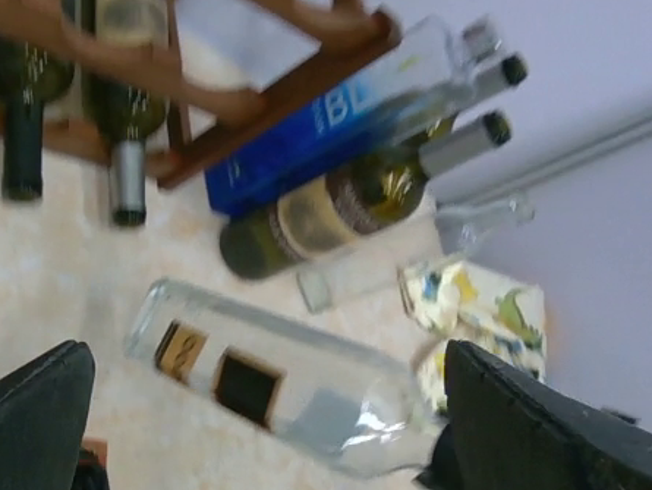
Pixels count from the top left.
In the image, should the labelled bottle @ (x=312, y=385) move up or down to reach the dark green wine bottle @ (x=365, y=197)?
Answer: Up
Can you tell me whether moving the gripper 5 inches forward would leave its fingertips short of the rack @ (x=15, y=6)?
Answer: Yep
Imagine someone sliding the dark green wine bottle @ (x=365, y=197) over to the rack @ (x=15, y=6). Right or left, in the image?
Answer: Left
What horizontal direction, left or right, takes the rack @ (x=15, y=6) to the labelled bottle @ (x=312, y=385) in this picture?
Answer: Right
